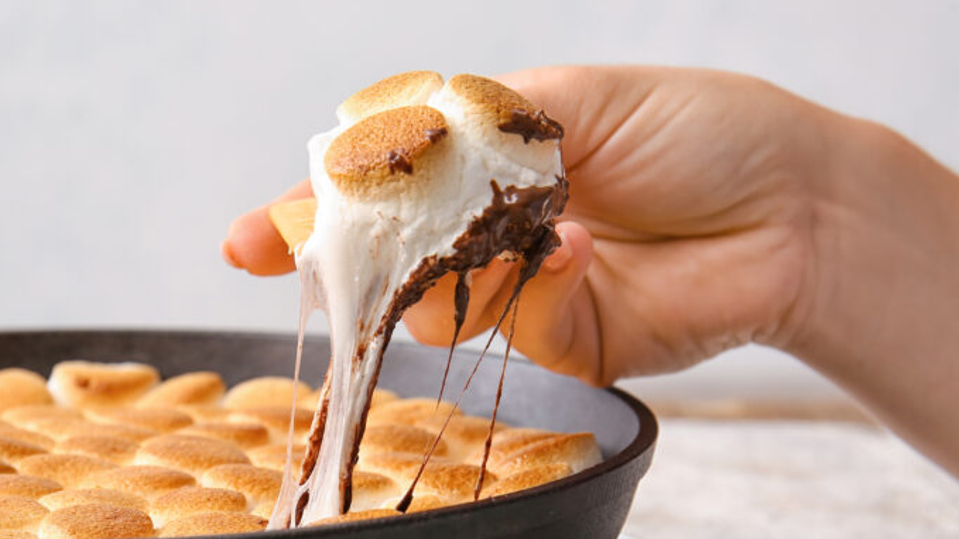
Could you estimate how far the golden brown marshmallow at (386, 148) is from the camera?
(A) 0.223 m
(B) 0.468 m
B

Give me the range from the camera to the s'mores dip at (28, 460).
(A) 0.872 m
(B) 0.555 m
B

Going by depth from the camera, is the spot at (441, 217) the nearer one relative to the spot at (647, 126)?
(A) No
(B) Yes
B

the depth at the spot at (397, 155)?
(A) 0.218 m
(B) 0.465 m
B

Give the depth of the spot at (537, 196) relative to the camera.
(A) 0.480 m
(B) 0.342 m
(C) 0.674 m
A

